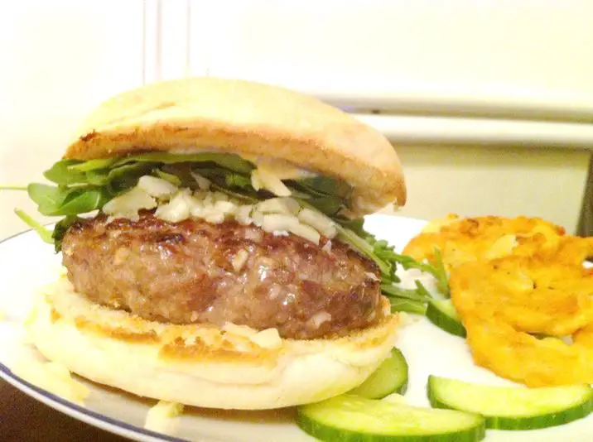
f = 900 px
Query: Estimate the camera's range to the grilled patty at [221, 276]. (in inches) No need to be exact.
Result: 10
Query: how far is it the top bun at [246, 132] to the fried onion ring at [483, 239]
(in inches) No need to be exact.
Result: 6
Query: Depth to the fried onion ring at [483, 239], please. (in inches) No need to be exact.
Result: 15
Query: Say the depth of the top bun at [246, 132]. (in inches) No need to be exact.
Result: 10
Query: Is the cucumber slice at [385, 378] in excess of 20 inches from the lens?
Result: no
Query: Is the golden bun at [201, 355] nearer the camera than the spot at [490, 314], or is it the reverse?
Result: golden bun at [201, 355]
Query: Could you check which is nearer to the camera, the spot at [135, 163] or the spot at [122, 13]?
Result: spot at [135, 163]
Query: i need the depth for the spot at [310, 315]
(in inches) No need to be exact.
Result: 11
